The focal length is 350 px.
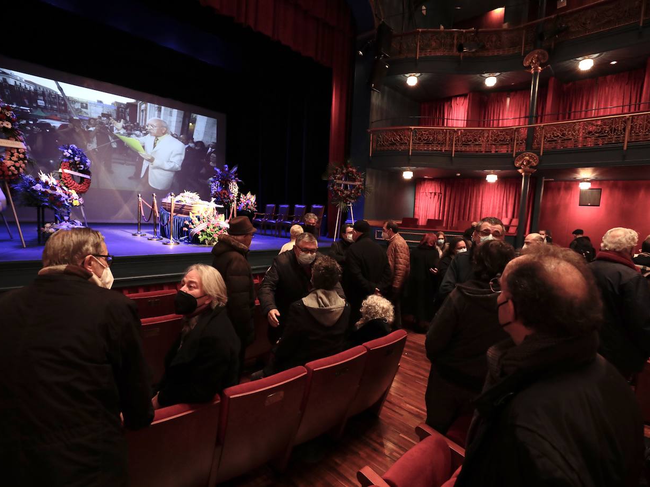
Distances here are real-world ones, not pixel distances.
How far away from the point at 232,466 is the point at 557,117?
12.7 metres

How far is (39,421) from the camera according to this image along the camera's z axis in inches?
39.7

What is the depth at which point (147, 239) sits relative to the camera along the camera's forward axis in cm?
670

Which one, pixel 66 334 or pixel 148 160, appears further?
pixel 148 160

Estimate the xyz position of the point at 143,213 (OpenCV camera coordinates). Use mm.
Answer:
(-4991, -815, 9500)

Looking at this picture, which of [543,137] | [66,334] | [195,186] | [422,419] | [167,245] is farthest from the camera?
[195,186]

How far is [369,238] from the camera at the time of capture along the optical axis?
369cm

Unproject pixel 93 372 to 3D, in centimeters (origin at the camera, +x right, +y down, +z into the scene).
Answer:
(-73, 40, 108)

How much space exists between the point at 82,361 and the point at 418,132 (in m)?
10.3

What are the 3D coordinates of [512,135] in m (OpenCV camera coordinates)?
(4.99, -2.88, 9.39)

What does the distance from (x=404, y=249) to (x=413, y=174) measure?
8425 millimetres

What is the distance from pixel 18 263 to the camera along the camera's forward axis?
142 inches

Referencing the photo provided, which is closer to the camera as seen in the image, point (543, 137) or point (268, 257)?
point (268, 257)

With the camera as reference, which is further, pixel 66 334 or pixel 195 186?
pixel 195 186

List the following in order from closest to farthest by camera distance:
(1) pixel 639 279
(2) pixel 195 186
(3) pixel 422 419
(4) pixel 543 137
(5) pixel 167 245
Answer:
(1) pixel 639 279 → (3) pixel 422 419 → (5) pixel 167 245 → (4) pixel 543 137 → (2) pixel 195 186

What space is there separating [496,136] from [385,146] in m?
2.96

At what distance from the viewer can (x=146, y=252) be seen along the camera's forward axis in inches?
188

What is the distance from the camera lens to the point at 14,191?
16.9ft

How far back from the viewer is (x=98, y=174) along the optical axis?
8.82 m

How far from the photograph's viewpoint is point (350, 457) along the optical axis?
2.26 m

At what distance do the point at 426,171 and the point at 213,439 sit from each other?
10585mm

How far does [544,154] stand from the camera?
29.1ft

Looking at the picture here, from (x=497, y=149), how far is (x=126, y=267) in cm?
936
